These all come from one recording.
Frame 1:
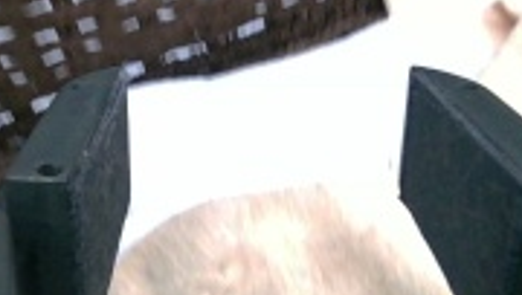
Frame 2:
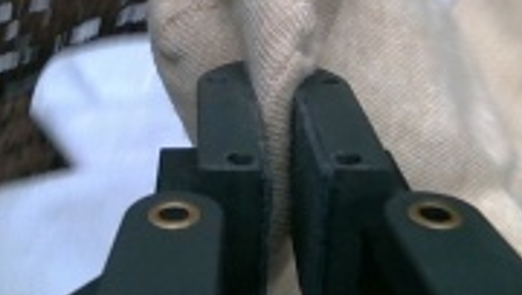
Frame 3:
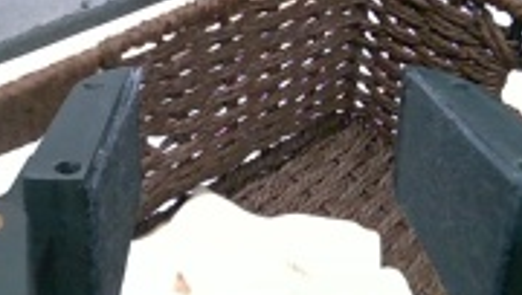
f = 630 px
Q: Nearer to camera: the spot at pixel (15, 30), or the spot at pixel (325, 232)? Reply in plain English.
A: Measured from the camera, the closer of the spot at pixel (15, 30) and the spot at pixel (325, 232) is the spot at pixel (325, 232).
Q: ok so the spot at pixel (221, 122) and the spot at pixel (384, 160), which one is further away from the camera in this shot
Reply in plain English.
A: In this photo, of the spot at pixel (221, 122) and the spot at pixel (384, 160), the more distant one is the spot at pixel (384, 160).
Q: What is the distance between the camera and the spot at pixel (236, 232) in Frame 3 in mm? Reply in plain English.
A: The depth of the spot at pixel (236, 232) in Frame 3 is 304 millimeters.
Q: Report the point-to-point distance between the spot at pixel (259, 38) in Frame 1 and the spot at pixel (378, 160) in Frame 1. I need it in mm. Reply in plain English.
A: The spot at pixel (259, 38) in Frame 1 and the spot at pixel (378, 160) in Frame 1 sit about 71 millimeters from each other.
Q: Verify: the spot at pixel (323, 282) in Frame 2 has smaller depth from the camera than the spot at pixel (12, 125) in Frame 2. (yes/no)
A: Yes
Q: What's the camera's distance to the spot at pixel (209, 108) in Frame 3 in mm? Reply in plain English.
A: The estimated depth of the spot at pixel (209, 108) in Frame 3 from the camera is 288 millimeters.
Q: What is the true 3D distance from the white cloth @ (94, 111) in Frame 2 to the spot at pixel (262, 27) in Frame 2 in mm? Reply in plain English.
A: The estimated distance from the spot at pixel (262, 27) in Frame 2 to the white cloth @ (94, 111) in Frame 2 is 111 millimeters.
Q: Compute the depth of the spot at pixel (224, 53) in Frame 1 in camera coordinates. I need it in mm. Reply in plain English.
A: The spot at pixel (224, 53) in Frame 1 lies at roughly 247 millimeters from the camera.
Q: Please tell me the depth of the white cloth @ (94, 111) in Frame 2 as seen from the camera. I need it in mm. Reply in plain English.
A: From where the picture was taken, the white cloth @ (94, 111) in Frame 2 is about 195 millimeters away.
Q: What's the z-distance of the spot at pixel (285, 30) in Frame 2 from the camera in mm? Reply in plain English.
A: The estimated depth of the spot at pixel (285, 30) in Frame 2 from the camera is 97 millimeters.
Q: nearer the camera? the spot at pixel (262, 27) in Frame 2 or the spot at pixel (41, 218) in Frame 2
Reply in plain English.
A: Between the spot at pixel (41, 218) in Frame 2 and the spot at pixel (262, 27) in Frame 2, the nearer to the camera turns out to be the spot at pixel (262, 27) in Frame 2.
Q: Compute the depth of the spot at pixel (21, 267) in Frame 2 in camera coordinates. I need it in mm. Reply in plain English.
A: The camera is separated from the spot at pixel (21, 267) in Frame 2 by 165 millimeters.
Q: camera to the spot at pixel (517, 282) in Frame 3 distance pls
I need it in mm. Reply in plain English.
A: Measured from the camera, the spot at pixel (517, 282) in Frame 3 is 80 millimeters away.
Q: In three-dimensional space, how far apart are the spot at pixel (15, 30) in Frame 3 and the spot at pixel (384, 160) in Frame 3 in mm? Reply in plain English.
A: Between the spot at pixel (15, 30) in Frame 3 and the spot at pixel (384, 160) in Frame 3, the distance is 1304 millimeters.
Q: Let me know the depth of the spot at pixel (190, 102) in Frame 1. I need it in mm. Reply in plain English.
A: Seen from the camera, the spot at pixel (190, 102) in Frame 1 lies at a depth of 226 millimeters.
